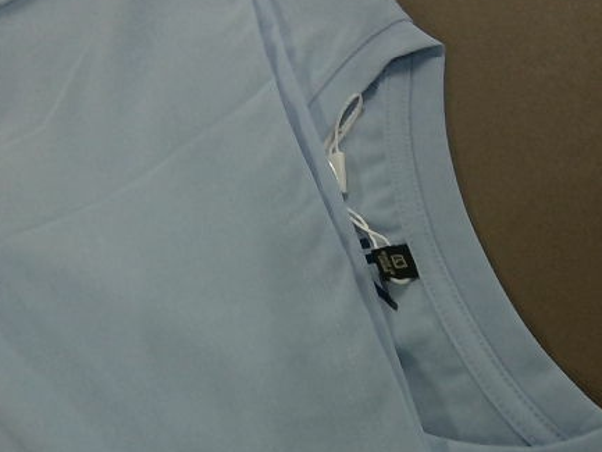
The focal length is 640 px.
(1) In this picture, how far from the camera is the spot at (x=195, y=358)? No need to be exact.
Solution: Around 28 centimeters.
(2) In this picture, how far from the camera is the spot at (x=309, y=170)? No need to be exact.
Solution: Around 28 centimeters.
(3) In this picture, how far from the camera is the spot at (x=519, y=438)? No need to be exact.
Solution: Around 21 centimeters.
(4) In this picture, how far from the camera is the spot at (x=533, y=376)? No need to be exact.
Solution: Around 21 centimeters.
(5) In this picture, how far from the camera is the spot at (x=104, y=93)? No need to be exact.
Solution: Around 35 centimeters.
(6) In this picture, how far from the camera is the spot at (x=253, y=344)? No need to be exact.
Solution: Around 26 centimeters.
